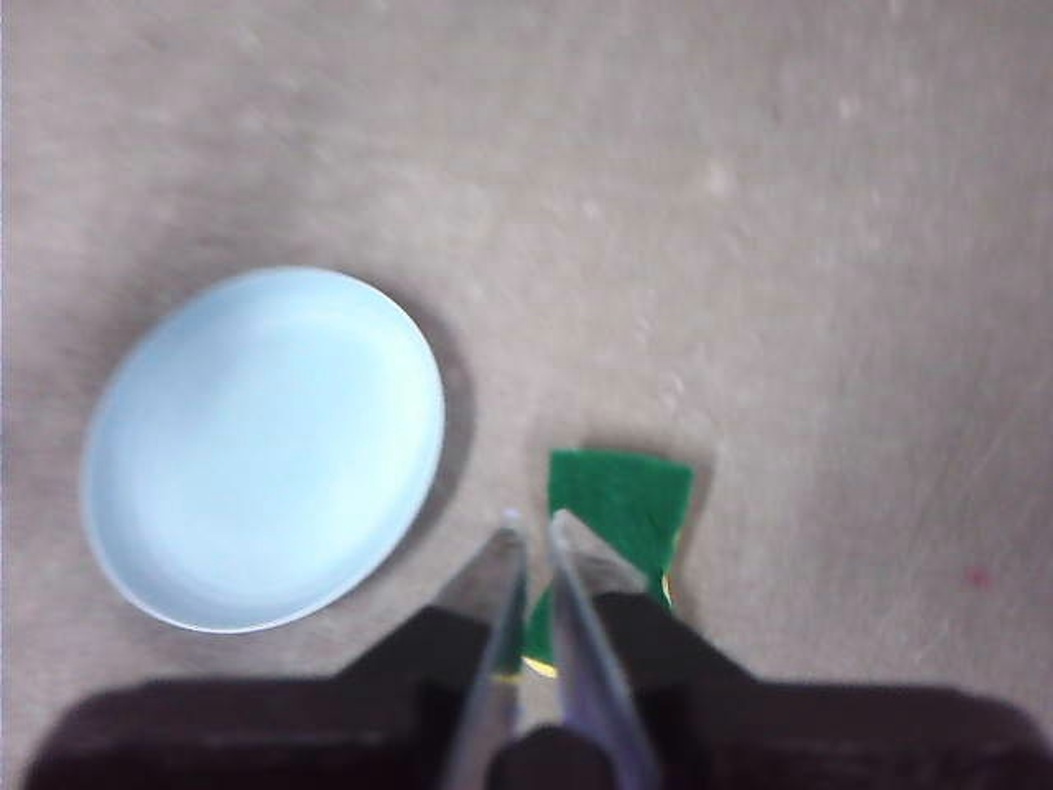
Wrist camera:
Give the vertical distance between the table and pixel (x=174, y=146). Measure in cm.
0.0 cm

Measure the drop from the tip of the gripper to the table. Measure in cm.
23.4 cm

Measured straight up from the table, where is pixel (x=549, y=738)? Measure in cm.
28.6 cm

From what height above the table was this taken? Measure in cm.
36.5 cm

